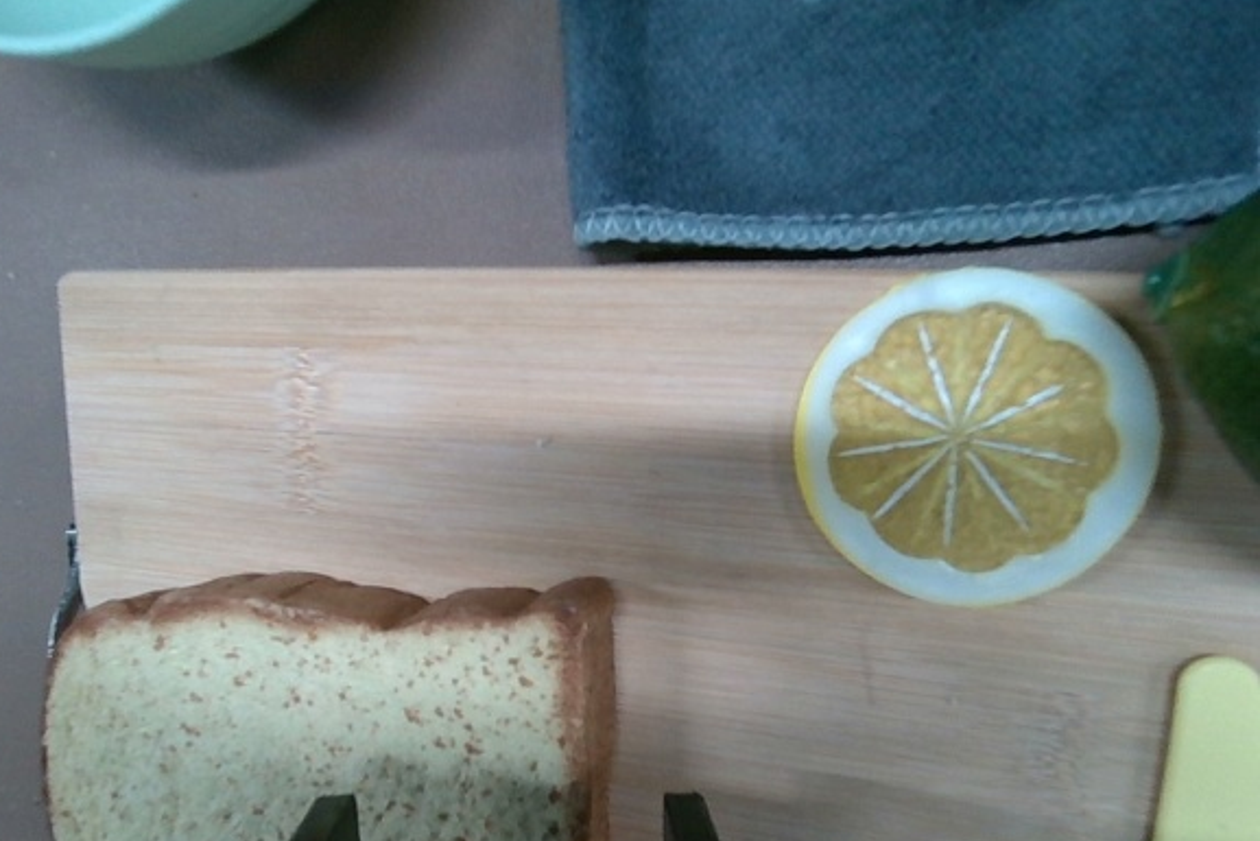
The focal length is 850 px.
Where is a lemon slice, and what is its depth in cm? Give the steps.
Position in the image: (981, 429)
Opposite edges: (978, 269), (978, 603)
Size in pixels = 603 - 269 = 334 px
Real size ≈ 5.8 cm
Distance from the camera = focal length * real size / size in pixels = 850 * 5.8 / 334 = 14.8 cm
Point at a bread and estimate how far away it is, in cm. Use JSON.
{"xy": [215, 704], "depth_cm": 18.9}
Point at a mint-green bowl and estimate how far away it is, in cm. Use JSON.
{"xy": [73, 38], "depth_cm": 14.1}
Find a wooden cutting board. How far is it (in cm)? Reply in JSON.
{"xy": [426, 431], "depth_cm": 18.1}
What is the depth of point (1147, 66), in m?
0.139
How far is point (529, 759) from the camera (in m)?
0.168
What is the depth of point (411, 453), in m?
0.184
